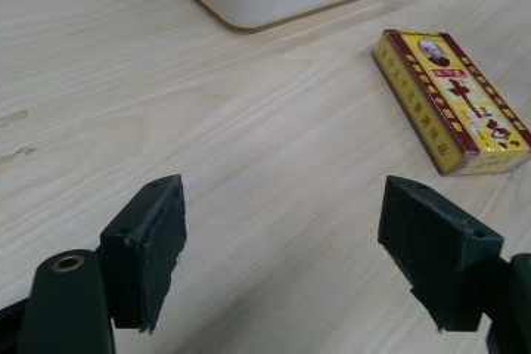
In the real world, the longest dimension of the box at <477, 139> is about 126mm.
